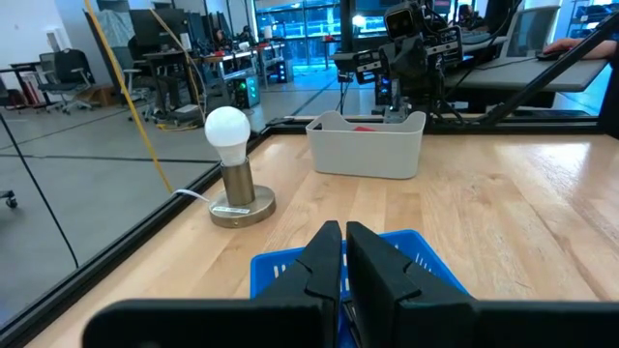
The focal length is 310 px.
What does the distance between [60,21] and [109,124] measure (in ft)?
6.363

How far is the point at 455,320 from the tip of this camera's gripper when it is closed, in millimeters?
70

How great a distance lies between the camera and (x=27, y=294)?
1.516 metres

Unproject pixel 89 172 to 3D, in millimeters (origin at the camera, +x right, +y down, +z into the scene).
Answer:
(-2119, -44, 2952)

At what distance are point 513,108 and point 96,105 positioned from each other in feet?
21.260

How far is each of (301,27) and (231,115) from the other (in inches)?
199.36

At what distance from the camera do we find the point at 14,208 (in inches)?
93.76

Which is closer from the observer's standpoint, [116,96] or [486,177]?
[486,177]

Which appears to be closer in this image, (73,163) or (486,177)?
(486,177)

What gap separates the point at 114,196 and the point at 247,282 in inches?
101.04

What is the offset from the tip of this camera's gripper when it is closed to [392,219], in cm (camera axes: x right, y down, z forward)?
(9.6, 3.8, 30.4)

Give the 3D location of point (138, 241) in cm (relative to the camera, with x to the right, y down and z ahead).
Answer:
(-22.5, 8.3, 40.5)

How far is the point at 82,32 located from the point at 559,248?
260.33 inches

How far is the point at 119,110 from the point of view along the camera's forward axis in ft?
17.094

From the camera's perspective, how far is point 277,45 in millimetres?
5056

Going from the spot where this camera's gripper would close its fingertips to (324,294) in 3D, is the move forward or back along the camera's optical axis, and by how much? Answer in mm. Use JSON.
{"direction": "back", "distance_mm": 50}

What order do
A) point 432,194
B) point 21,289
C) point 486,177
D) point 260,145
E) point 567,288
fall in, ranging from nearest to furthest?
point 567,288 → point 432,194 → point 486,177 → point 260,145 → point 21,289

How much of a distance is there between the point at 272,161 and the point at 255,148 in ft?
0.333

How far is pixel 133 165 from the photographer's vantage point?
3.025m

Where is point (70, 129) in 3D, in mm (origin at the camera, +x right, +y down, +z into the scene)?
(-3539, -704, 4531)

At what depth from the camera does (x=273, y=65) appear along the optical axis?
17.083 feet

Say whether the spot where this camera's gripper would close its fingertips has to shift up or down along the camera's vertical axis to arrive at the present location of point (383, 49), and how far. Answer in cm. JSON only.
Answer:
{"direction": "up", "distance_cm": 23.9}

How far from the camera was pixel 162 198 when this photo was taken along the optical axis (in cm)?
233.4

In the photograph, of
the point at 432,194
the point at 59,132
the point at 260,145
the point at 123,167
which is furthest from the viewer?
the point at 59,132

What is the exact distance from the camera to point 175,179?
270.0cm

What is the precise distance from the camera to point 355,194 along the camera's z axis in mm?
486

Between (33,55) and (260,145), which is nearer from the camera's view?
(260,145)
